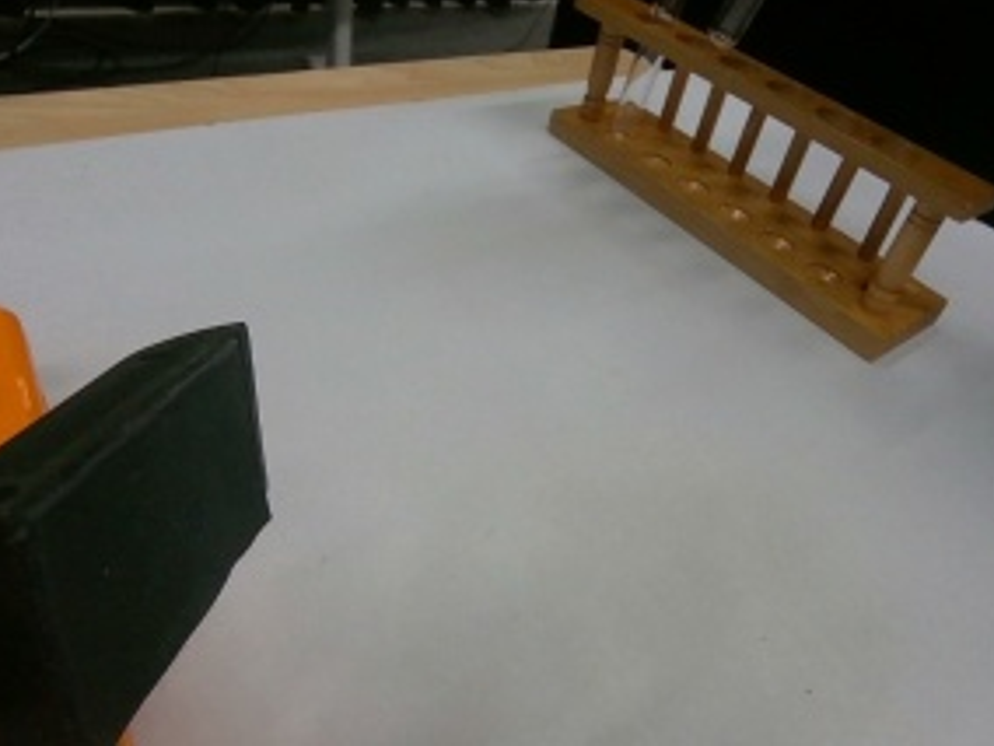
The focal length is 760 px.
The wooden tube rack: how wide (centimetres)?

8.9 cm

